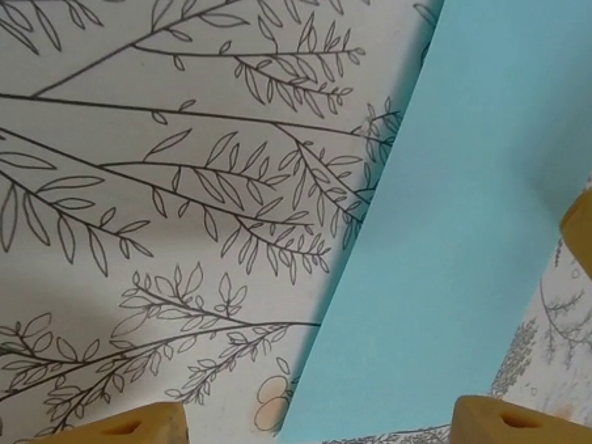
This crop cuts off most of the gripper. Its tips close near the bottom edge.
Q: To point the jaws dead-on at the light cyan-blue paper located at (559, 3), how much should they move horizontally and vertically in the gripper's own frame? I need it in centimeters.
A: 6.7 right / 6.8 up
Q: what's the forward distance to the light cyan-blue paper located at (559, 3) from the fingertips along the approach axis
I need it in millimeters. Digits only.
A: 88
